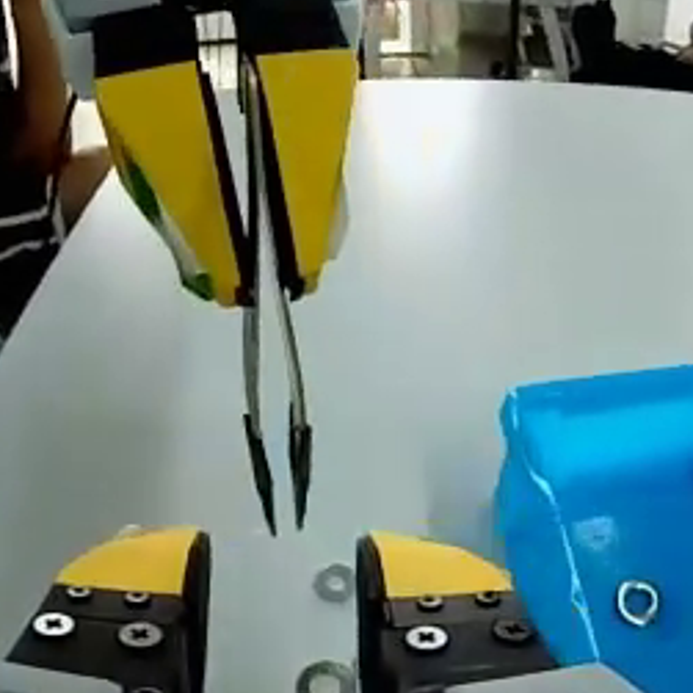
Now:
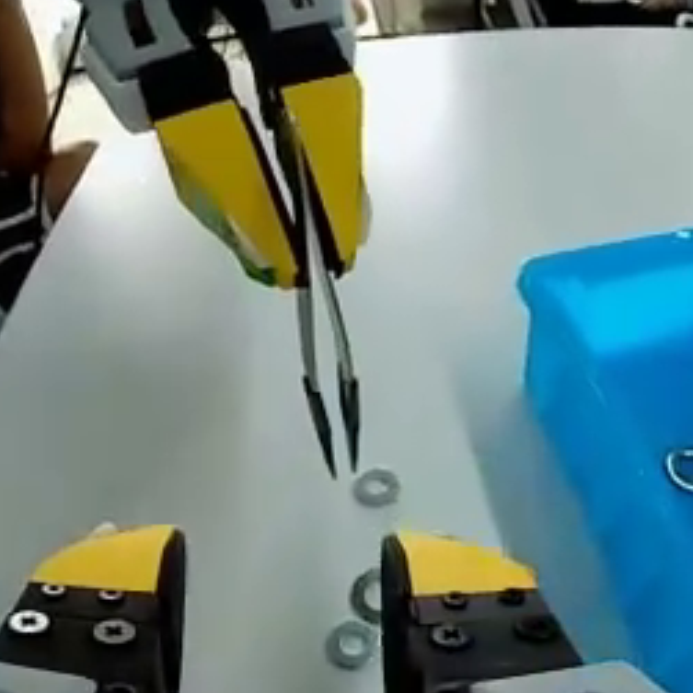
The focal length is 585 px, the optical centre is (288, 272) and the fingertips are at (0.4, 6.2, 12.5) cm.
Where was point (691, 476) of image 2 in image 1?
[638, 610]
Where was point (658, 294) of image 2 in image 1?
[640, 424]
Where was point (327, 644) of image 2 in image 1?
out of view
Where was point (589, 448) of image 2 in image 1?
[546, 574]
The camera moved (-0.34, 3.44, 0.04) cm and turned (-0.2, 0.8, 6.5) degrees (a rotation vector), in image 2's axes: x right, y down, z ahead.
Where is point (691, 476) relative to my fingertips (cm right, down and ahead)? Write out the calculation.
Match in image 1: (638, 610)
Lens distortion: too large to triangulate
Depth ≈ 15.7 cm
Right of the camera ≈ 13.9 cm
Down from the camera ≈ 7.0 cm
Offset = (right, down, depth) - fingertips = (13.9, 7.0, 15.7) - (0.4, 6.2, 12.5) = (13.5, 0.8, 3.2) cm
Between the fingers? no
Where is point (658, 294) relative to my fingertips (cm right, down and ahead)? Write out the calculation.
Match in image 1: (640, 424)
Lens distortion: too large to triangulate
Depth ≈ 19.8 cm
Right of the camera ≈ 14.6 cm
Down from the camera ≈ 0.9 cm
Offset = (right, down, depth) - fingertips = (14.6, 0.9, 19.8) - (0.4, 6.2, 12.5) = (14.2, -5.3, 7.3) cm
Between the fingers? no
